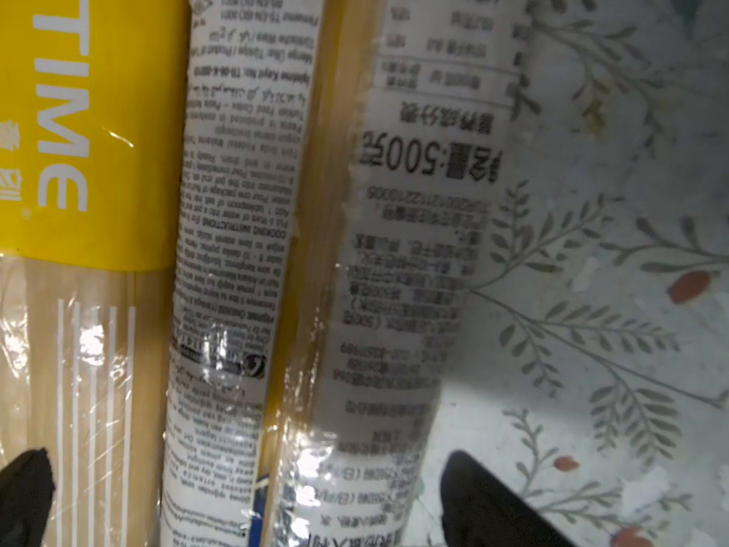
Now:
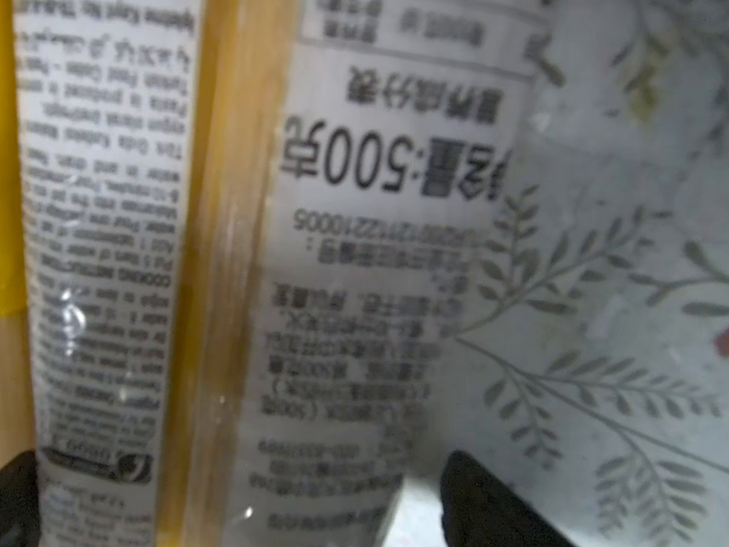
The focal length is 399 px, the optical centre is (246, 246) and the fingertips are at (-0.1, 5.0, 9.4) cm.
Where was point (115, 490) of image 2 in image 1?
[240, 383]
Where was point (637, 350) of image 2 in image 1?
[611, 300]
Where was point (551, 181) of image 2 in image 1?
[537, 177]
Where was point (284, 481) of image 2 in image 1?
[357, 375]
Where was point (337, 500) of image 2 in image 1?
[394, 393]
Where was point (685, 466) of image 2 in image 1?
[658, 393]
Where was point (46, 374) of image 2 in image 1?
[198, 299]
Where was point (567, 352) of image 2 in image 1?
[559, 302]
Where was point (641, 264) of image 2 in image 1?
[606, 235]
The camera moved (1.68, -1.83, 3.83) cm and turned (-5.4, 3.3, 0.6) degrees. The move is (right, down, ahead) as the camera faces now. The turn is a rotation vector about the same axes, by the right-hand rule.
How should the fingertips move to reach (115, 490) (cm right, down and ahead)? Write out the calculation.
Same point in image 1: (240, 383)
Lens distortion: small
With the camera's turn undone = (240, 383) rotated by (5.4, -3.3, -0.6) degrees = (219, 343)
Shift in y = 343 - 490 = -147 px
Pixels from centre = 343 - 246 = 97 px
Depth = (focal length × move down - pixels from centre × move ahead) / shift = (399 × (-1.83) - 97 × 3.83) / (-147) = (-730.17 - 371.51) / (-147) = -1101.68 / (-147) = 7.5 cm
Right of the camera ≈ -2.4 cm
Down from the camera ≈ 4.3 cm
Offset = (right, down, depth) - fingertips = (-2.4, 4.3, 7.5) - (-0.1, 5.0, 9.4) = (-2.3, -0.7, -1.9) cm
Between the fingers? maybe
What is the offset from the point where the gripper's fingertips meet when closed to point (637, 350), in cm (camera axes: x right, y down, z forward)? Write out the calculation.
Same point in image 1: (611, 300)
Lens distortion: small
With the camera's turn undone = (611, 300) rotated by (5.4, -3.3, -0.6) degrees = (569, 257)
Shift in y = 257 - 350 = -93 px
Pixels from centre = 257 - 246 = 11 px
Depth = (focal length × move down - pixels from centre × move ahead) / shift = (399 × (-1.83) - 11 × 3.83) / (-93) = (-730.17 - 42.13) / (-93) = -772.3 / (-93) = 8.3 cm
Right of the camera ≈ 8.2 cm
Down from the camera ≈ 2.0 cm
Offset = (right, down, depth) - fingertips = (8.2, 2.0, 8.3) - (-0.1, 5.0, 9.4) = (8.3, -3.0, -1.1) cm
Between the fingers? no
